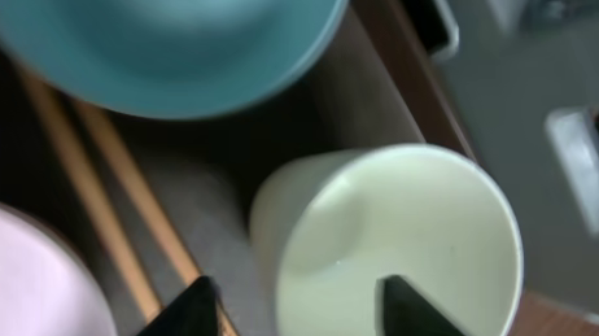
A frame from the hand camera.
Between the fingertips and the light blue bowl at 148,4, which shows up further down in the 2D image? In the 2D image, the fingertips appear further down.
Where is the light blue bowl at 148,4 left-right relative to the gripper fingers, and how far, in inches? In the left-right direction, the light blue bowl at 148,4 is displaced from the claw by 2.3 in left.
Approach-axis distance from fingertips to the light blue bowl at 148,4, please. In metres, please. The forward offset of the light blue bowl at 148,4 from the gripper's fingertips along the gripper's pointing direction is 0.106 m.
